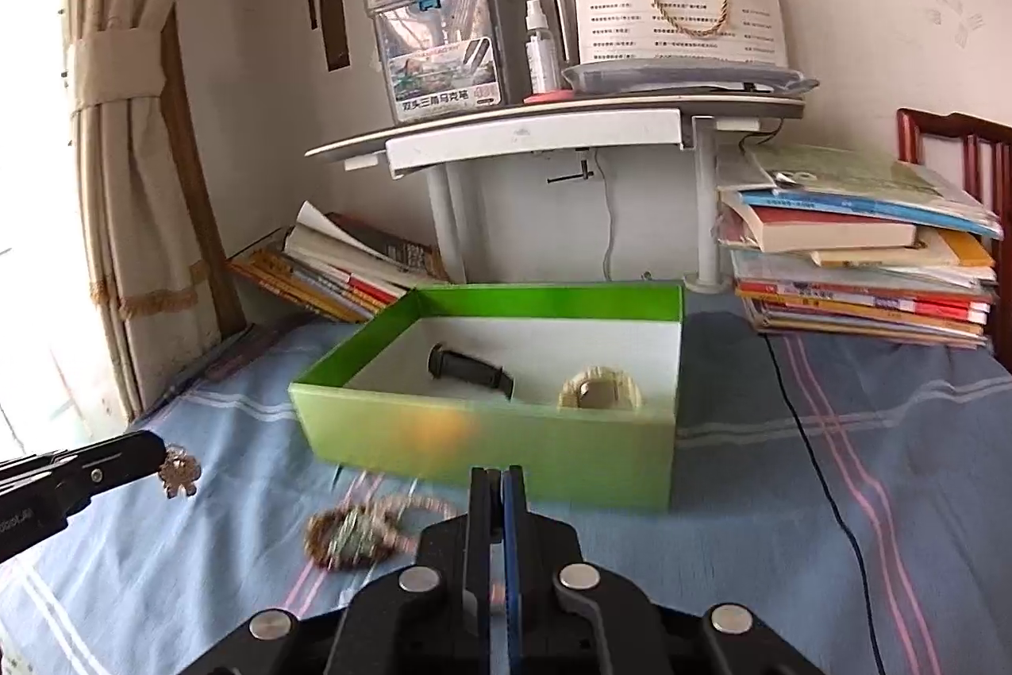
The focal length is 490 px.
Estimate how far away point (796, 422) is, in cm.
32.7
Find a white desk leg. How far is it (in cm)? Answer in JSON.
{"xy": [446, 255], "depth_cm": 66.1}
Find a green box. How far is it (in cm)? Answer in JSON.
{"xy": [600, 459], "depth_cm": 27.4}
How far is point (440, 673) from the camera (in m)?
0.064
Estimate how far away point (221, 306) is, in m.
0.601
